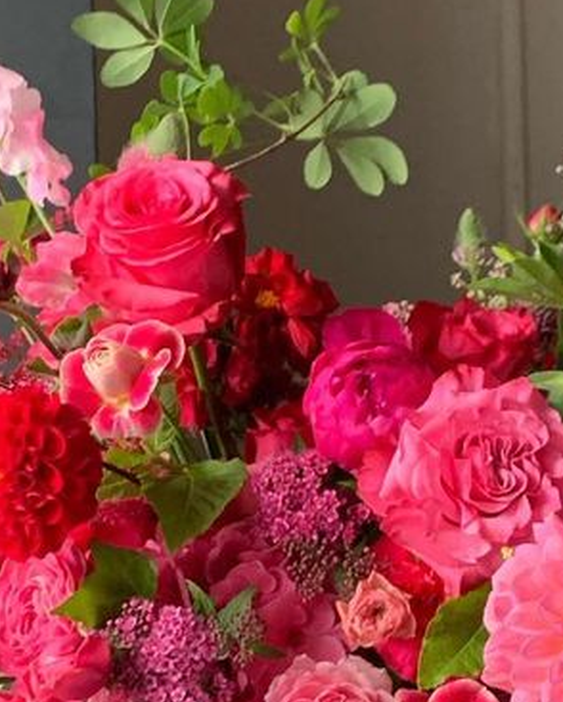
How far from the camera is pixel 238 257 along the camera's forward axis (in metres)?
0.93

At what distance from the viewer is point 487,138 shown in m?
1.75

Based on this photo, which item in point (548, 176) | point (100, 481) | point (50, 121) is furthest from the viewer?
point (548, 176)

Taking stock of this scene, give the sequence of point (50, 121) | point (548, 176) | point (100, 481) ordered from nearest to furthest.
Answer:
point (100, 481) < point (50, 121) < point (548, 176)

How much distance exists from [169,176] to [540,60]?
0.91 metres

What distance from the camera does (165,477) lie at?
93 cm

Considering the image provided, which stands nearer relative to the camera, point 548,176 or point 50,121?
point 50,121

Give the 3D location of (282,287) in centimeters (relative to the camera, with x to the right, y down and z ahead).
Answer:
(0, -3, 99)

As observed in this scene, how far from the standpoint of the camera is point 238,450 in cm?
99

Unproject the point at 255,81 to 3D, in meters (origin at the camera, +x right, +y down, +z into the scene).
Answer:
(-0.02, -0.25, 1.71)

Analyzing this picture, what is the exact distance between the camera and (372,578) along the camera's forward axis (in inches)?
35.9

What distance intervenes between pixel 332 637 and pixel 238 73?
88 cm

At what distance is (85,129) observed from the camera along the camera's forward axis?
4.35ft

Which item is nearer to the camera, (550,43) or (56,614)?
(56,614)

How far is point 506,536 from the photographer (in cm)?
86

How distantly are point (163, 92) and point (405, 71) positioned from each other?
731 millimetres

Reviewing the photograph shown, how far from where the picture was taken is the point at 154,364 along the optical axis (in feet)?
2.94

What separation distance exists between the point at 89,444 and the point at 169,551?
0.10m

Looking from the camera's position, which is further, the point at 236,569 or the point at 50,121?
the point at 50,121

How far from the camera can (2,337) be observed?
1.26 metres

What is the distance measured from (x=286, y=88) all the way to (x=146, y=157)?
73 centimetres

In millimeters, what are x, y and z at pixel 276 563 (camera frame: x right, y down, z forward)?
(-3, 110, 933)

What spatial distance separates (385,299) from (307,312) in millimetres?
744
